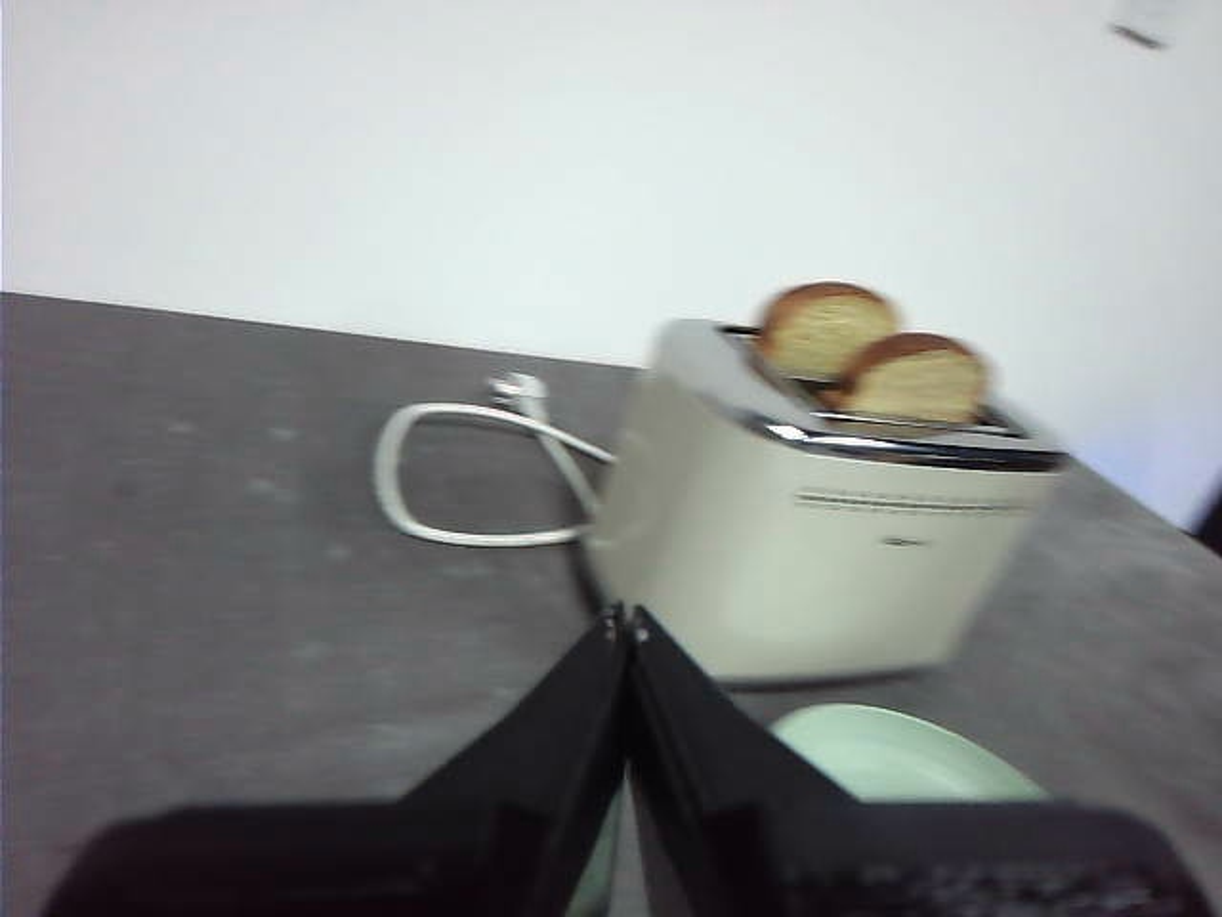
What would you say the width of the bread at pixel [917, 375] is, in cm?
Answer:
4.9 centimeters
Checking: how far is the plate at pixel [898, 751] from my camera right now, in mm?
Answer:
491 millimeters
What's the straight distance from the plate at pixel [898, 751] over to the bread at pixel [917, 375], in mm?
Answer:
212 millimeters
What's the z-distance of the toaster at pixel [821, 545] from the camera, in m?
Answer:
0.454 meters
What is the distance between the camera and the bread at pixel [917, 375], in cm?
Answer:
45.7 centimeters
